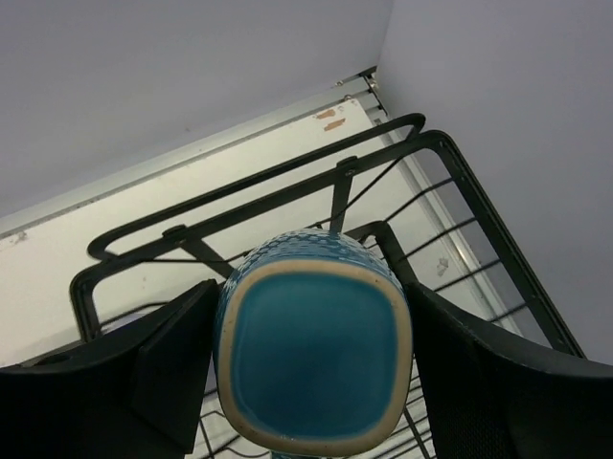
Prompt: What's the as-the-crow-flies distance from the surface at column 190, row 340 to the surface at column 39, row 106? [m] Roughly is fine.
Response: Between the surface at column 190, row 340 and the surface at column 39, row 106, the distance is 0.35 meters.

Prompt: What's the as-the-crow-flies distance from the surface at column 360, row 442 to the surface at column 388, row 33? [m] Roughly is fine.
Response: Between the surface at column 360, row 442 and the surface at column 388, row 33, the distance is 0.49 meters.

Prompt: What's the as-the-crow-flies distance from the surface at column 485, row 188 to the surface at column 313, row 378? [m] Roughly is fine.
Response: Between the surface at column 485, row 188 and the surface at column 313, row 378, the distance is 0.38 meters.

Prompt: Along the viewing direction, how far away is the surface at column 269, row 295? [m] Roughly is fine.
Response: The photo places the surface at column 269, row 295 at a depth of 0.10 meters.

Prompt: Let me know the depth of the surface at column 485, row 188. [m] Roughly is fine.
Response: The surface at column 485, row 188 sits 0.42 meters from the camera.

Prompt: Which has the larger distance to the camera, the surface at column 313, row 378 or the surface at column 388, row 33?
Response: In this photo, of the surface at column 313, row 378 and the surface at column 388, row 33, the more distant one is the surface at column 388, row 33.

Prompt: How far away does the surface at column 360, row 442 sit from the point where this was shot? [m] Roughly is fine.
Response: Along the camera's viewing axis, the surface at column 360, row 442 is 0.10 meters out.

